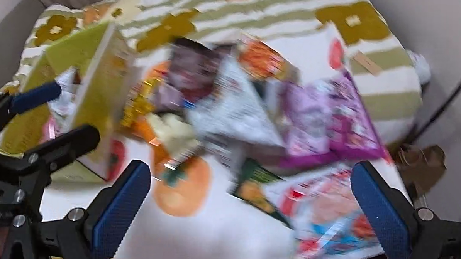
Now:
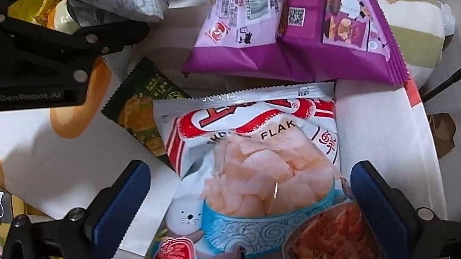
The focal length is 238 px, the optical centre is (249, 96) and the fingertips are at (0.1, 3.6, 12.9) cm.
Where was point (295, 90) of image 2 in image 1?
[334, 167]
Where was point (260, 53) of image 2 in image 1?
[323, 156]
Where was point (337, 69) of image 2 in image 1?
[354, 157]
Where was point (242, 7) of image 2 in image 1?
[308, 134]
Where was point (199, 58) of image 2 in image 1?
[292, 162]
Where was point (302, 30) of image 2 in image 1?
[339, 143]
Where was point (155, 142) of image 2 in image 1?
[266, 204]
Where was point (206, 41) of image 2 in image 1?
[295, 154]
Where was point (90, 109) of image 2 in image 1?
[199, 194]
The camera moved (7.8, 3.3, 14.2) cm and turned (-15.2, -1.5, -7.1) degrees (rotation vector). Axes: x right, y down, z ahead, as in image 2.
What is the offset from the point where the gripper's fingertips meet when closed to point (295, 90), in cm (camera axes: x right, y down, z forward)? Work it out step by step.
Match in image 1: (334, 167)
Lens distortion: too large to triangulate
Estimated depth ≈ 14.4 cm
Right of the camera = (x - centre x) × depth / focal length = (295 - 249) × 14.4 / 238 = 2.8 cm
Down from the camera = (y - centre y) × depth / focal length = (90 - 96) × 14.4 / 238 = -0.4 cm
Offset = (right, down, depth) - fingertips = (2.8, -0.4, 14.4) - (0.1, 3.6, 12.9) = (2.7, -4.0, 1.5) cm
Is that point where the fingertips would close? no
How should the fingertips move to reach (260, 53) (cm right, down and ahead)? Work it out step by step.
Match in image 1: (323, 156)
Lens distortion: too large to triangulate
Estimated depth ≈ 12.8 cm
Right of the camera = (x - centre x) × depth / focal length = (260 - 249) × 12.8 / 238 = 0.6 cm
Down from the camera = (y - centre y) × depth / focal length = (53 - 96) × 12.8 / 238 = -2.3 cm
Offset = (right, down, depth) - fingertips = (0.6, -2.3, 12.8) - (0.1, 3.6, 12.9) = (0.5, -5.9, -0.1) cm
Is that point where the fingertips would close? no
